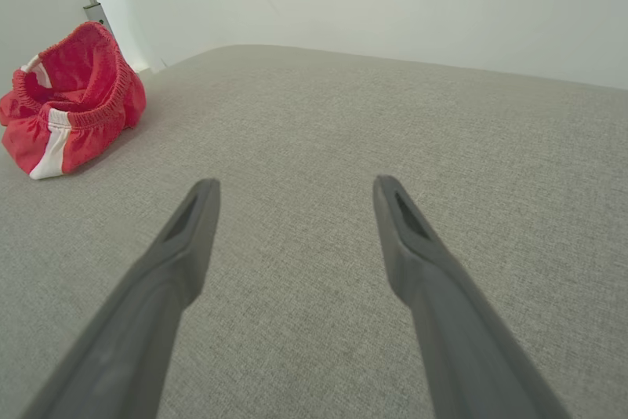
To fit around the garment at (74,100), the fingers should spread 13.6cm.
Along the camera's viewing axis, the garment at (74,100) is 37.2cm out.
